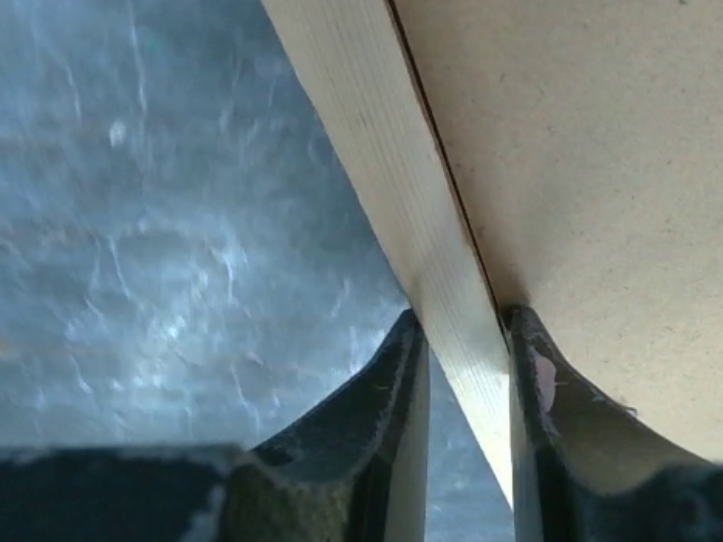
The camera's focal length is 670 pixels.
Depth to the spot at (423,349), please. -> Roughly 0.126 m.
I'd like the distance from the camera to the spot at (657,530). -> It's roughly 0.031 m from the lens.
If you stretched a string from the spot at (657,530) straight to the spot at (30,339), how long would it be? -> ~0.150 m
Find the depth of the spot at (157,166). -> The spot at (157,166) sits about 0.126 m away.
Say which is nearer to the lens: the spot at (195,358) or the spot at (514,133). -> Looks like the spot at (514,133).
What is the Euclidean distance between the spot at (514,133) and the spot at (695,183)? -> Roughly 0.042 m.
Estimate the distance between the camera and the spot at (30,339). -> I'd estimate 0.156 m.
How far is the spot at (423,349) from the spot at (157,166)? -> Straight line: 0.058 m.
